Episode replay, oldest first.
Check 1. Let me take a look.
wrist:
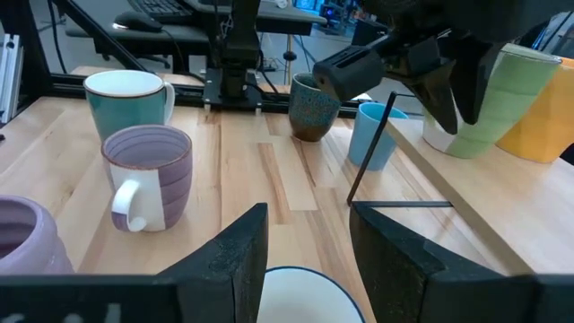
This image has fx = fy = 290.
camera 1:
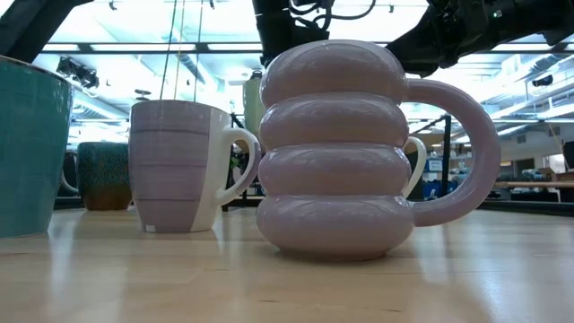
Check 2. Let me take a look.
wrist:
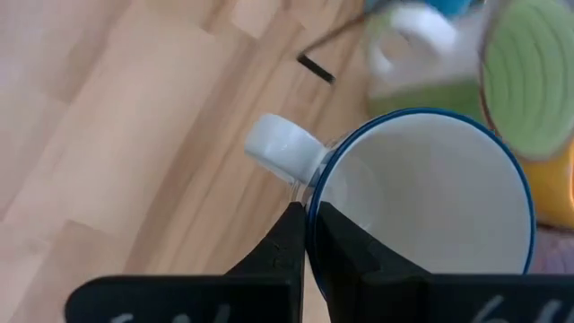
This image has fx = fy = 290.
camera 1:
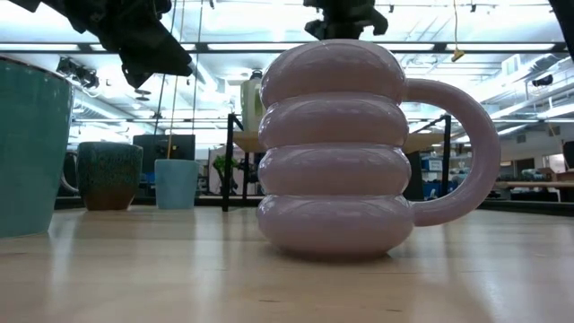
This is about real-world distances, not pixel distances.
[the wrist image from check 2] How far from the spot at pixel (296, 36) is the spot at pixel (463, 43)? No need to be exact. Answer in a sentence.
The distance of the spot at pixel (463, 43) from the spot at pixel (296, 36) is about 25cm.
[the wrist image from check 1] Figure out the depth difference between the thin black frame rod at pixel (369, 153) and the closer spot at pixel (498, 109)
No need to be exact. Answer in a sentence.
Seen from the camera, the thin black frame rod at pixel (369, 153) lies further off than the spot at pixel (498, 109) by about 13cm.
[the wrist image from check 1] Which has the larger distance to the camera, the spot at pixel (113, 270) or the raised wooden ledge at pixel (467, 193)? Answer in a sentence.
Between the raised wooden ledge at pixel (467, 193) and the spot at pixel (113, 270), the one that lies farther from the camera is the spot at pixel (113, 270).
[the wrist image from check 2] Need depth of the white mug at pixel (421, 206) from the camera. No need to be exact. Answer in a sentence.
Looking through the camera, the white mug at pixel (421, 206) is about 14cm away.
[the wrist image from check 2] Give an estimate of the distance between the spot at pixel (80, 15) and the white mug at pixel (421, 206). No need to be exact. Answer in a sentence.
Taking depth into account, the spot at pixel (80, 15) and the white mug at pixel (421, 206) are 34cm apart.
